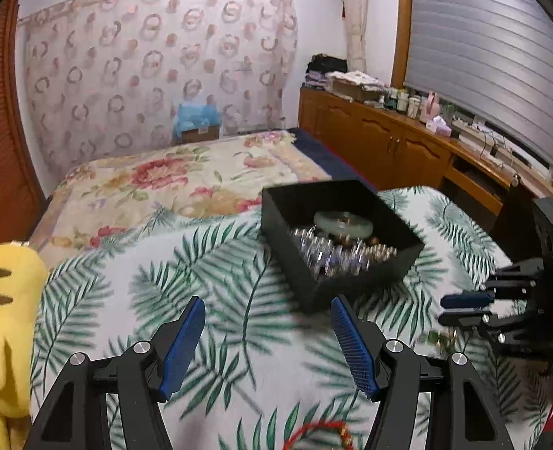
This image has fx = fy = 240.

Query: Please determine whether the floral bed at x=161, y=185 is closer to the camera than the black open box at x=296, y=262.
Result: Nope.
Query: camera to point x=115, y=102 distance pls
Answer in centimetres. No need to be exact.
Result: I'd say 136 cm.
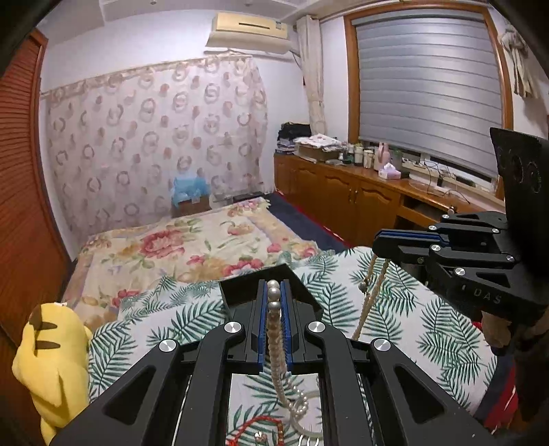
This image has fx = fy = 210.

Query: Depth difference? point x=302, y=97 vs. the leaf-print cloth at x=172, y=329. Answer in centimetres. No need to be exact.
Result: By about 182 cm.
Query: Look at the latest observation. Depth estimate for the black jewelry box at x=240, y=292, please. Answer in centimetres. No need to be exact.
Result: It's 36 cm away.
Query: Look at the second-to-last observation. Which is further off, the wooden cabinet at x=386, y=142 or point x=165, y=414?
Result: The wooden cabinet at x=386, y=142 is further away.
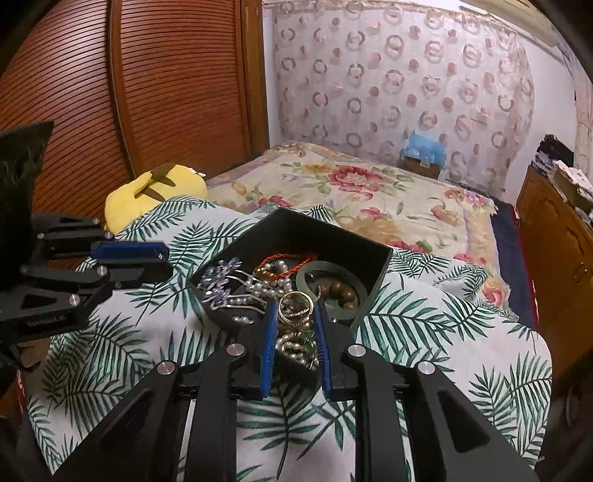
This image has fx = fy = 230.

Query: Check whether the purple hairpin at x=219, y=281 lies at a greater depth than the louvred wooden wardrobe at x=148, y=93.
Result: Nope.
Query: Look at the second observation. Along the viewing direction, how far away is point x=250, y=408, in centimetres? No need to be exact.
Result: I'd estimate 20 cm.
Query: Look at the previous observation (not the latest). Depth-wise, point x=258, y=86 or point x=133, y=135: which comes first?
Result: Point x=133, y=135 is nearer the lens.
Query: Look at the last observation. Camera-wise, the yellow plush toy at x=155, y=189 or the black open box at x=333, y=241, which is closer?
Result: Closer: the black open box
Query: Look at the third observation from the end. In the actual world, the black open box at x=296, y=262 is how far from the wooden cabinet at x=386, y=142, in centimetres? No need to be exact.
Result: Around 152 cm.
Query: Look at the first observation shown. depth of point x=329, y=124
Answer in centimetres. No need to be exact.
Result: Roughly 184 cm.
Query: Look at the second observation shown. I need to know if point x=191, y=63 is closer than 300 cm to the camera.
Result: Yep.
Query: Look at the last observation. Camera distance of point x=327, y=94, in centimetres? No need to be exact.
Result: About 167 cm from the camera.
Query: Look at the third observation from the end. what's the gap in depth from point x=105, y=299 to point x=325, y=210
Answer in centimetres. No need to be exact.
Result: Close to 11 cm.
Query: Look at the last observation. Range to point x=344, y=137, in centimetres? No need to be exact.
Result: Around 186 cm.
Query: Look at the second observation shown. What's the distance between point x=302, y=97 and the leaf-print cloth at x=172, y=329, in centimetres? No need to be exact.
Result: Roughly 260 cm in a straight line.
